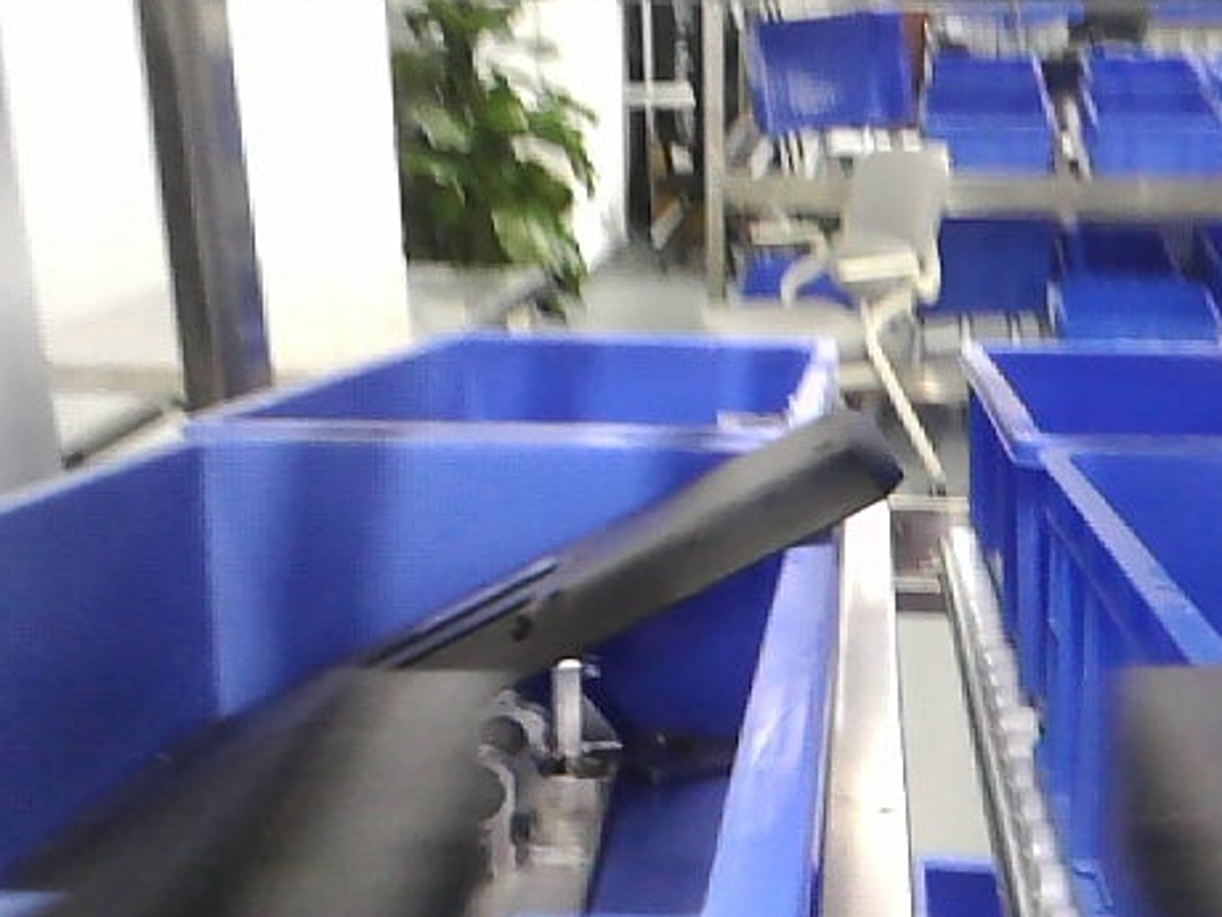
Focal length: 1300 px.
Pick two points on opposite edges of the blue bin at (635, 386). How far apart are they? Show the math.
True span: about 34.4 cm
Edges: (310, 383), (835, 389)
Span in pixels = sqrt((835 - 310)^2 + (389 - 383)^2) = 525 px
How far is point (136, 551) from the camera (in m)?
0.631
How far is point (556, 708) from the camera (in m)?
0.620
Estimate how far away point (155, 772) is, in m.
0.622
